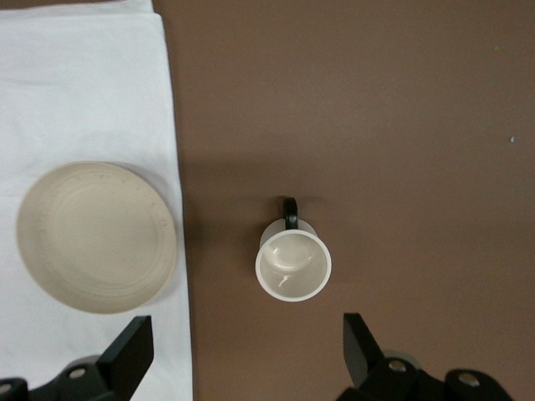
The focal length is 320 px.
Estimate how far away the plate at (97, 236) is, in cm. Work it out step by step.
Physical span: about 21.0 cm
Opposite edges: (17, 237), (175, 237)
Span in the image = 175 - 17 = 158 px
Distance from the camera = focal length * physical span / span in the image = 320 * 21.0 / 158 = 42.5 cm
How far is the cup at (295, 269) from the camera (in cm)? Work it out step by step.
Physical span: about 11.1 cm
Opposite edges: (267, 227), (313, 296)
Span in the image = sqrt((313 - 267)^2 + (296 - 227)^2) = 83 px
Distance from the camera = focal length * physical span / span in the image = 320 * 11.1 / 83 = 42.8 cm
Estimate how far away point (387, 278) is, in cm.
48.4
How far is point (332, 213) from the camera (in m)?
0.467
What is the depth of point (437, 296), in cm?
48.8
